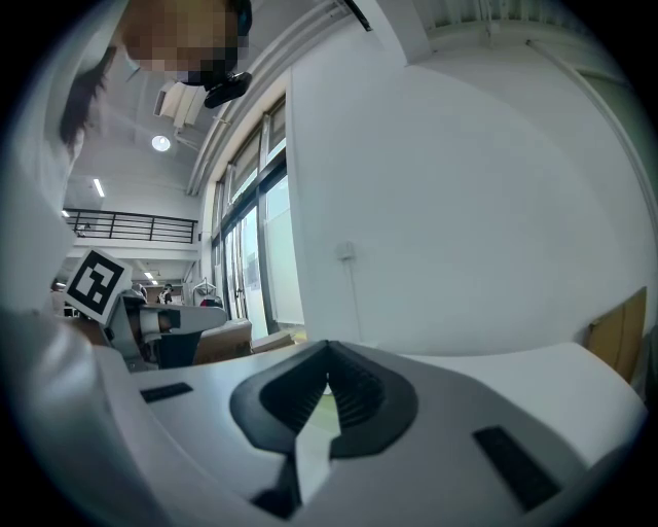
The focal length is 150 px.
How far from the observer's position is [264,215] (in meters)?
1.967

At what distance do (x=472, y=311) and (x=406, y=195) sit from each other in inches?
21.82

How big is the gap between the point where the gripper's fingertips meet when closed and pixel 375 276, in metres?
0.630

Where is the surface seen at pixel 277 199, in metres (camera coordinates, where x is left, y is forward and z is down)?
(0.715, 1.853, -0.826)

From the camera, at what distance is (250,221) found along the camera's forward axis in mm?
2246

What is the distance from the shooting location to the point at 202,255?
3.360 metres

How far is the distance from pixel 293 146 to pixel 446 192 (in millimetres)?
1237

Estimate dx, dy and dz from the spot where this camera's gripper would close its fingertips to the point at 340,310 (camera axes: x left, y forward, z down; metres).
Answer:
(-0.054, 0.701, 0.204)

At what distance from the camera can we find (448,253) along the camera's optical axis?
517 mm

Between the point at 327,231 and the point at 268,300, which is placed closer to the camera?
the point at 327,231

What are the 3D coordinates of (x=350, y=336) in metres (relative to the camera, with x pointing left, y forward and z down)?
(-0.095, 0.765, 0.388)

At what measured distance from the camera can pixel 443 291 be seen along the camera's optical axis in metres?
0.523

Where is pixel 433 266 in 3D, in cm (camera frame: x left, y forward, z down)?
(-40.6, 55.2, 1.4)

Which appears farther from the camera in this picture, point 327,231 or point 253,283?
point 253,283

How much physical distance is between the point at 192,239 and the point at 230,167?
8.599 ft

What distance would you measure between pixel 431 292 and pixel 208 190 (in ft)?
19.089

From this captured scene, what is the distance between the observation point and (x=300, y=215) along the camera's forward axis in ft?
3.303

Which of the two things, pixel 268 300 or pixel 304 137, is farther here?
pixel 268 300

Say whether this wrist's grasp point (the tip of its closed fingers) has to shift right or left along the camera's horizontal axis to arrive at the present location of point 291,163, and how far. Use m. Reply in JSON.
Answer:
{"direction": "left", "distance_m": 0.327}

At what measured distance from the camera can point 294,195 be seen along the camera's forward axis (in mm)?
1059

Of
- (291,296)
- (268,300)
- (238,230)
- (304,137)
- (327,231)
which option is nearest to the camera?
(327,231)

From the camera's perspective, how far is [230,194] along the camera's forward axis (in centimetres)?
328.7

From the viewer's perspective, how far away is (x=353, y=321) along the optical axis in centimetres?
76.0

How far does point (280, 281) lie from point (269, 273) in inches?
9.25

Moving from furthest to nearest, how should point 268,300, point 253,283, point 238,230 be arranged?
point 238,230 > point 253,283 > point 268,300

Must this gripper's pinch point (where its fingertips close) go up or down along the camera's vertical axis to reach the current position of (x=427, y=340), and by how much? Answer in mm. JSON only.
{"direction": "down", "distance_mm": 270}

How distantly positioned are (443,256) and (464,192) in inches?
10.96
